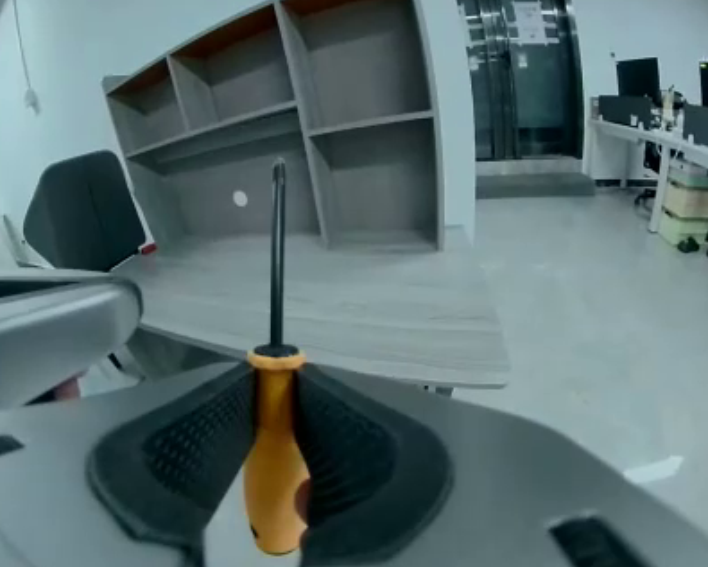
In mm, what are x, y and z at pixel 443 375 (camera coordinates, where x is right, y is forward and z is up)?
(112, 341, -114)

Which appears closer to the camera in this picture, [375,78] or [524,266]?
[375,78]

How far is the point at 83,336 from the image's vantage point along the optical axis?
64mm

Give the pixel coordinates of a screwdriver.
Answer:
(276, 474)

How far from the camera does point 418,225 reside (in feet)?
2.271

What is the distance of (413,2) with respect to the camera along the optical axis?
1.128 feet

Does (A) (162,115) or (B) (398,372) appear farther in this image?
(A) (162,115)

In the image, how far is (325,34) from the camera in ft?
1.495

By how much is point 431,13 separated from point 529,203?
2644 millimetres

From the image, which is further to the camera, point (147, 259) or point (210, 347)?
point (147, 259)

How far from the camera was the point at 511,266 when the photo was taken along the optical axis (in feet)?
5.629

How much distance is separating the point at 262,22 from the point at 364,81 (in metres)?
0.271

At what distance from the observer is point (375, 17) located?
1.390ft

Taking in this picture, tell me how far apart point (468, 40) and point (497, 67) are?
1.364 feet

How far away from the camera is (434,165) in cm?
53.0

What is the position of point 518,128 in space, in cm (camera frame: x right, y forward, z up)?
(193.6, 263.5, 160.9)

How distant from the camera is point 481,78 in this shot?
2406mm

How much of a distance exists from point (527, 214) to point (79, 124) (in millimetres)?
3245
